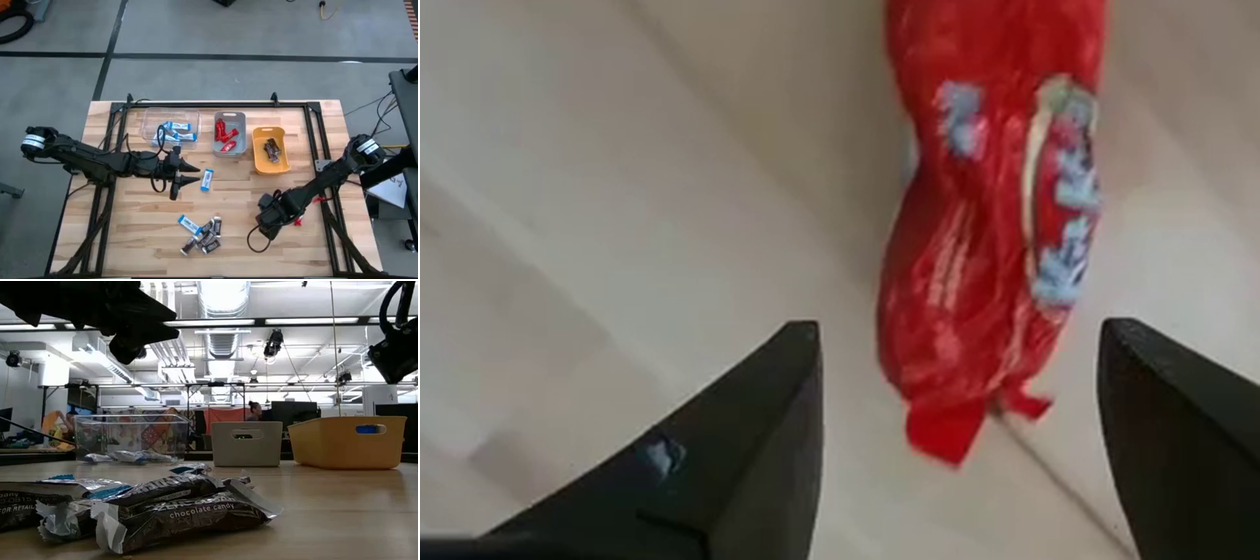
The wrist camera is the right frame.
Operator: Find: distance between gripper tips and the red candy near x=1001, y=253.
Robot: Approx. 1.5 cm.
